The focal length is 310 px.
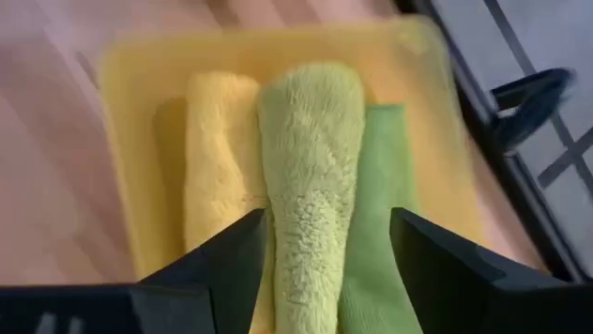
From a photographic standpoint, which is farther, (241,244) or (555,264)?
(555,264)

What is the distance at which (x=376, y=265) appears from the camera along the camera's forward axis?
0.18 m

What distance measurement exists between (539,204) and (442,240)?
23.5 cm

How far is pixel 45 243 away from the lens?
6.44 inches

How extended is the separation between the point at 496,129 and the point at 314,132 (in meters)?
0.17

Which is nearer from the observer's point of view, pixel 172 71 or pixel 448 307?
pixel 448 307

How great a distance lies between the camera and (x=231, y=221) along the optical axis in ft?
0.53

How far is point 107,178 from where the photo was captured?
0.571 ft

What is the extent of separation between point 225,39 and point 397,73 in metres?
0.12

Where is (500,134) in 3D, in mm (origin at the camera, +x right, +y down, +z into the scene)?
(160, -25, 236)

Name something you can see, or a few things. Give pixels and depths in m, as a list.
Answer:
- bright yellow rolled towel [218,159]: 0.162 m
- flatter deeper-green towel [387,187]: 0.184 m
- basket [138,64]: 0.182 m
- fluffy pale lime-green rolled towel [311,140]: 0.161 m

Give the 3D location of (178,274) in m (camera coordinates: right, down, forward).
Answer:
(-0.024, 0.022, 0.061)

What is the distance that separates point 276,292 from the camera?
0.16 meters

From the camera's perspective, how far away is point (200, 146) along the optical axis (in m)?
0.16

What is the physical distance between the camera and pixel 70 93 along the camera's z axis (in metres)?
0.17

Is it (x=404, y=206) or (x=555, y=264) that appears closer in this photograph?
(x=404, y=206)

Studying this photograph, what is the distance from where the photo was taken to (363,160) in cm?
18.1

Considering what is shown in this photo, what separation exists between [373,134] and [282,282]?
0.333ft
